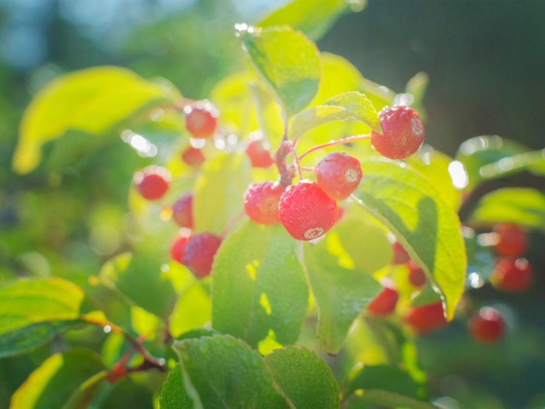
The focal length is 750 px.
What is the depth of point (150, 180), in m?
0.185
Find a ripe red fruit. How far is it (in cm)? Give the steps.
Position in the image: (307, 210)
Endpoints: (285, 189), (327, 231)
Size in the image = √((327 − 285)² + (231 − 189)²) = 59 px
Physical size ≈ 1.0 cm
Depth = focal length × physical size / size in the image = 750 × 1.0 / 59 = 12.7 cm
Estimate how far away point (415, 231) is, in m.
0.140
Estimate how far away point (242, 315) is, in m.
0.143
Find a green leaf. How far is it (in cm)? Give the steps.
Position in the image: (418, 223)
Endpoints: (371, 159), (463, 292)
Size in the image = √((463 − 371)² + (292 − 159)²) = 162 px
Physical size ≈ 3.0 cm
Depth = focal length × physical size / size in the image = 750 × 3.0 / 162 = 13.9 cm
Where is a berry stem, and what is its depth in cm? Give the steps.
Position in the image: (336, 143)
Endpoints: (299, 156), (369, 133)
Size in the image = √((369 − 299)² + (156 − 133)²) = 74 px
Physical size ≈ 1.4 cm
Depth = focal length × physical size / size in the image = 750 × 1.4 / 74 = 14.2 cm
